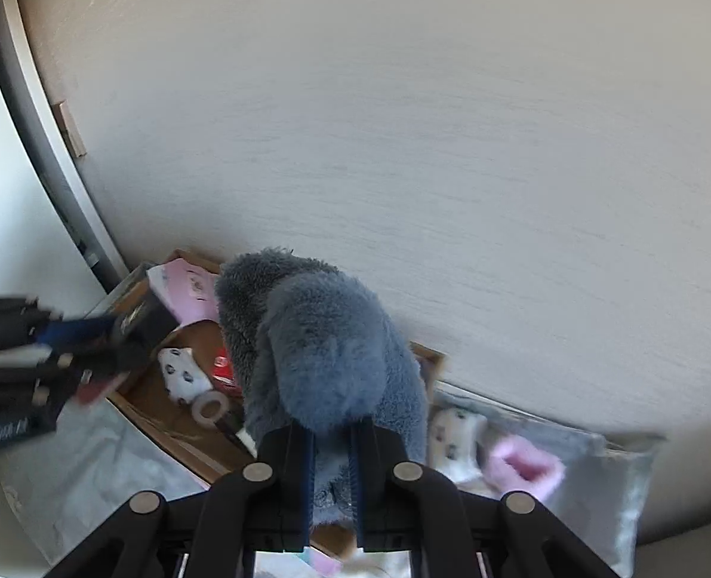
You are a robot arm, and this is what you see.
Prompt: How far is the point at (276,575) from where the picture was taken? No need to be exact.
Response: approx. 0.24 m

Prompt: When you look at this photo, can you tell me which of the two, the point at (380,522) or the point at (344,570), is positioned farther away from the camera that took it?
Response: the point at (344,570)

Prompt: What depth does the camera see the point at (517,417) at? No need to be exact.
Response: approx. 0.29 m

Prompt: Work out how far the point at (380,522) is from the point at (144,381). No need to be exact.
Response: approx. 0.41 m

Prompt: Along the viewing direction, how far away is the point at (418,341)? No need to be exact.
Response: approx. 0.31 m

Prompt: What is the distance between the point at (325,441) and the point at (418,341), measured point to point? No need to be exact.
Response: approx. 0.22 m

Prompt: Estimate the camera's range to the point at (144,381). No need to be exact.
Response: approx. 0.38 m

